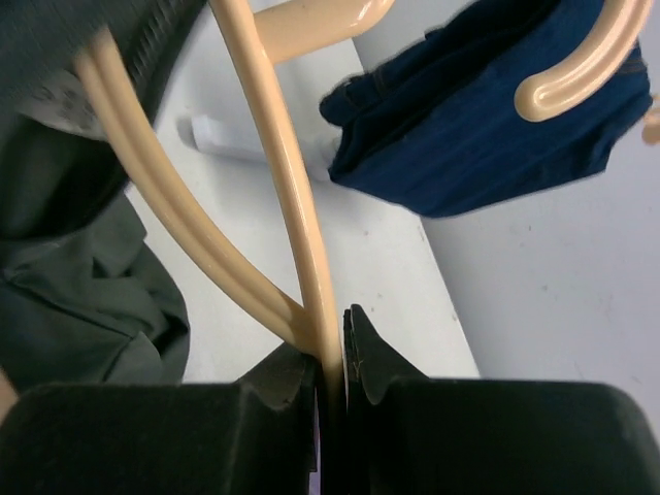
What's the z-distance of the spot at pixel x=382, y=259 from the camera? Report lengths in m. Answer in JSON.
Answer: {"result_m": 0.583}
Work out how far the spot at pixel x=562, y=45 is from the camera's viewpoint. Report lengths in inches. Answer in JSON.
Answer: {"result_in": 9.5}
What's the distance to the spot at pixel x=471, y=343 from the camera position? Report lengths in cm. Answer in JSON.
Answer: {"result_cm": 72.0}
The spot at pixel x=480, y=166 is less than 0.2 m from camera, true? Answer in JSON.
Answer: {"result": false}
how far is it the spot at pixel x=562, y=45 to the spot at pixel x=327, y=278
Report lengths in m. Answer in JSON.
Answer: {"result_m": 0.239}
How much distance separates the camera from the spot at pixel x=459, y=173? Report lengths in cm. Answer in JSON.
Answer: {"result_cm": 36.8}
